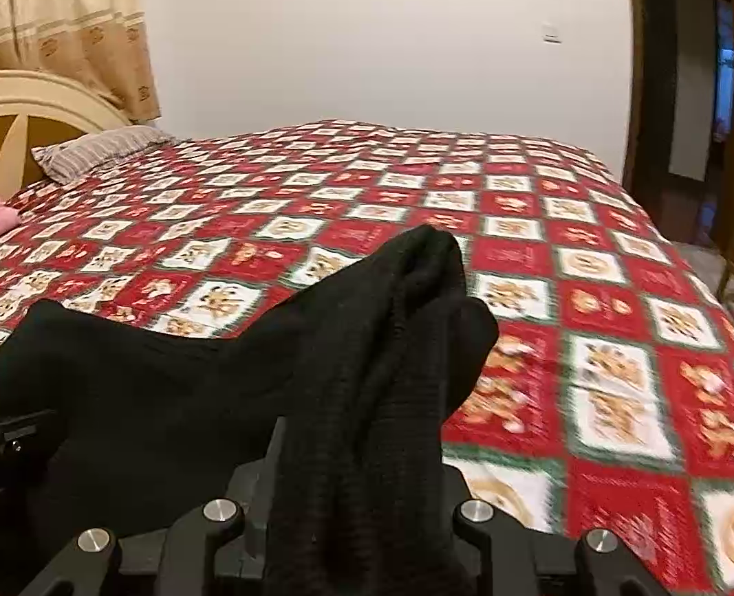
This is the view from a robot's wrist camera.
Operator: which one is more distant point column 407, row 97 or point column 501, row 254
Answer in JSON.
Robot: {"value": "point column 407, row 97"}
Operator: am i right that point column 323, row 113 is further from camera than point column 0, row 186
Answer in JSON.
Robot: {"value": true}
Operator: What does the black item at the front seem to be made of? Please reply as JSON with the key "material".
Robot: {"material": "knitted fabric"}
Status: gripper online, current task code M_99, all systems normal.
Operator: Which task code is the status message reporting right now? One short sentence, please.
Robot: The current task code is M_99.
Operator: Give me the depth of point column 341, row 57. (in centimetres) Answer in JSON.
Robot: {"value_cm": 187.4}
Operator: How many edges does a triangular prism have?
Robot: Nine edges
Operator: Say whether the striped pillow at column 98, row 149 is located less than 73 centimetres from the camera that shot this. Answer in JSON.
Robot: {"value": false}
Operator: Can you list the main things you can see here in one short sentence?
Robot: I can see a bed with a patterned red and white cover, a striped pillow, a curtain, a headboard, a pale wall, a doorway and a black knitted item in front.
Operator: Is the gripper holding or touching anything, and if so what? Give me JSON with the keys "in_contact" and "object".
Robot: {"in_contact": true, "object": "black knitted cloth or garment"}
